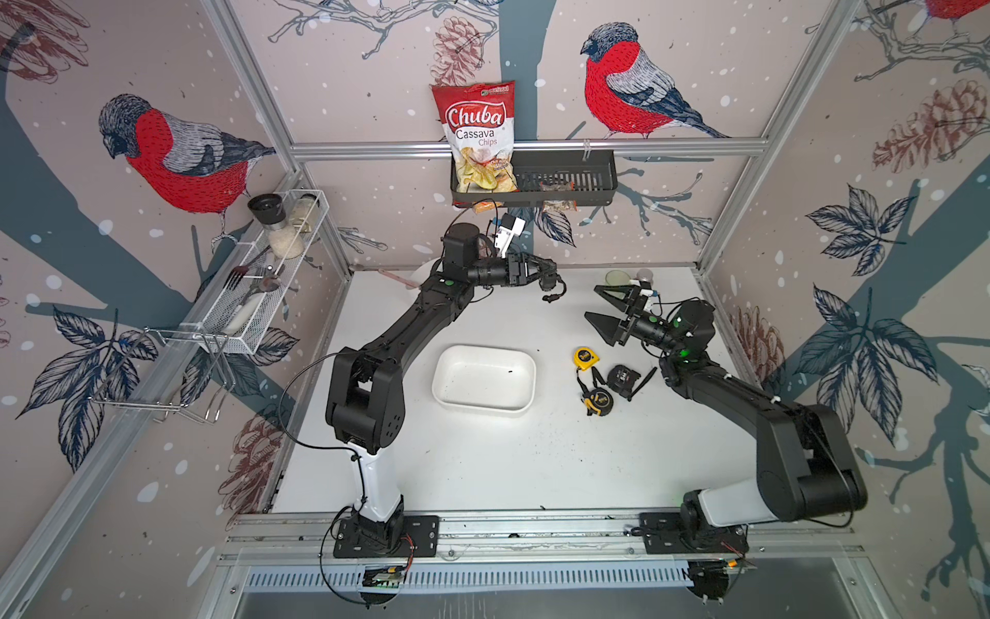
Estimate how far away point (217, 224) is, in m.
0.760
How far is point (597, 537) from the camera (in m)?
0.758
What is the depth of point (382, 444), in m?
0.509
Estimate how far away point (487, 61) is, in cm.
84.0
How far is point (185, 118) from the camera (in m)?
0.670
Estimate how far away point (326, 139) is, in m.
0.935
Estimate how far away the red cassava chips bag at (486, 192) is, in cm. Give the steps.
Edges: (456, 192), (516, 193)
Real size ~ 14.6 cm
Size in pixels = sqrt((516 - 456)**2 + (193 - 192)**2) = 60 px
Focal length ~ 370 px
Distance = focal length * real size / size in pixels = 370 * 14.6 / 60 = 90.0 cm
